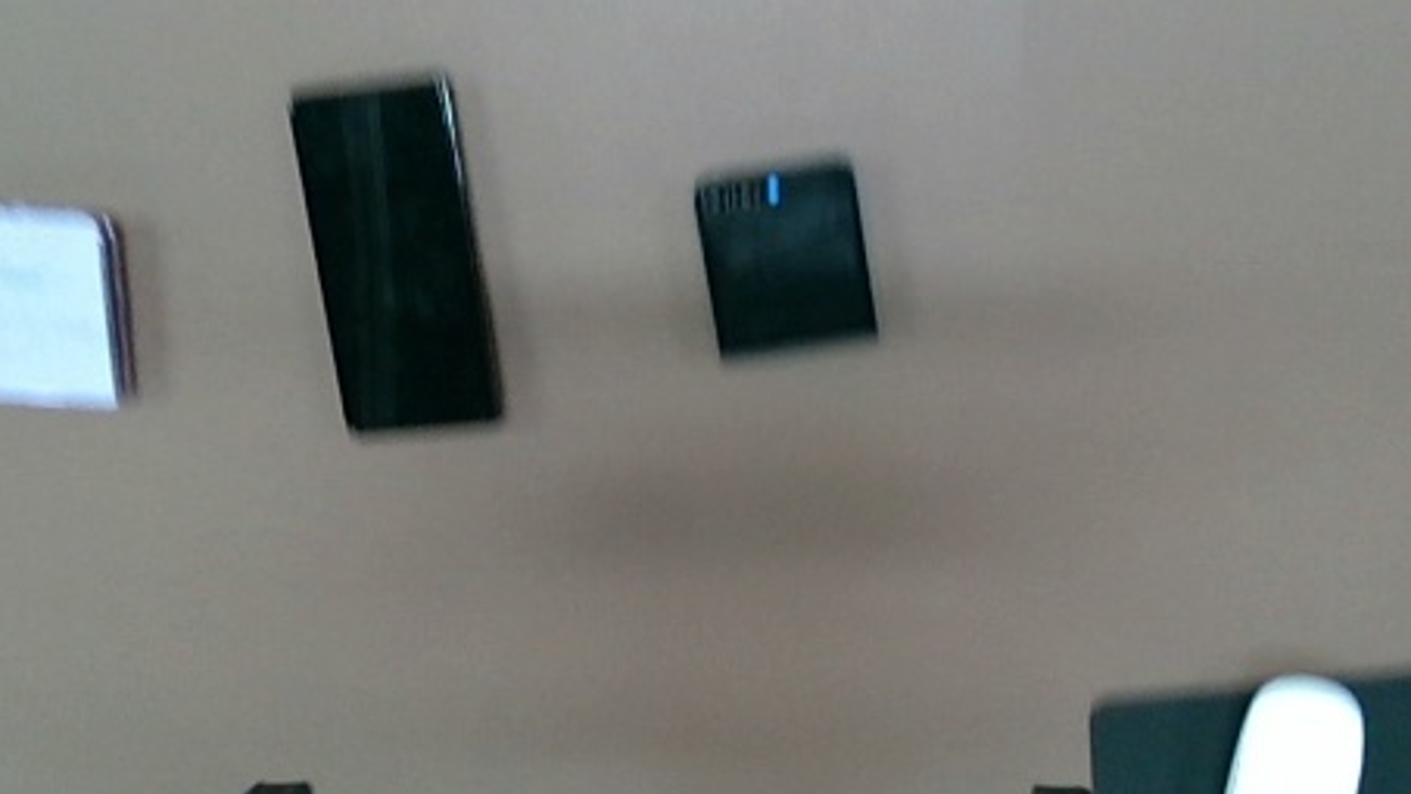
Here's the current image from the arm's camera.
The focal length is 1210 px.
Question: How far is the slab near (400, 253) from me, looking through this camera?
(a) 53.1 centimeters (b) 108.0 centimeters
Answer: a

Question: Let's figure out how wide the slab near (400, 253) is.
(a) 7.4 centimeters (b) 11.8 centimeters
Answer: a

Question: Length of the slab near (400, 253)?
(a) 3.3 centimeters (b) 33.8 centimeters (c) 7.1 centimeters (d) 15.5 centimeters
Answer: d

